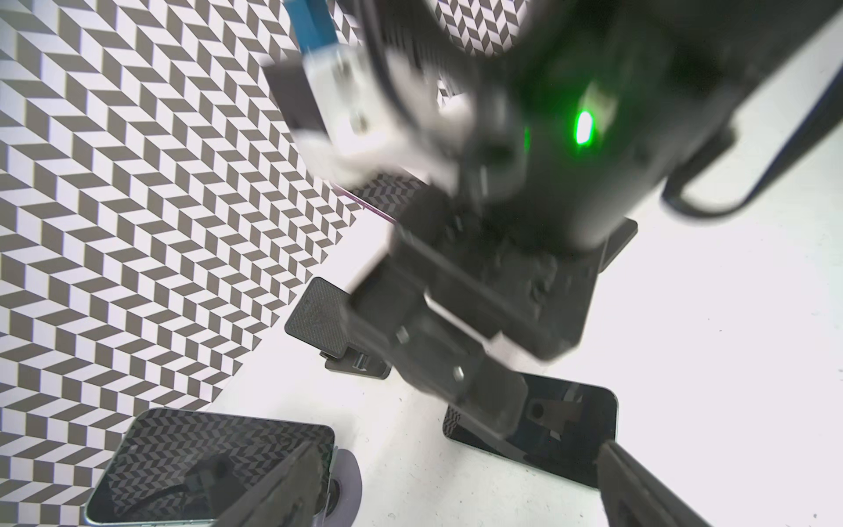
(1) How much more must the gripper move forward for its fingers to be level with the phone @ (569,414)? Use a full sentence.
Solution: Only counting the approach direction, the phone @ (569,414) is forward of the fingertip plane by 4.5 inches.
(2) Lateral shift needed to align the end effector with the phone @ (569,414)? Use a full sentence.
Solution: To line the gripper up with the phone @ (569,414), it needs to move 3.8 inches right.
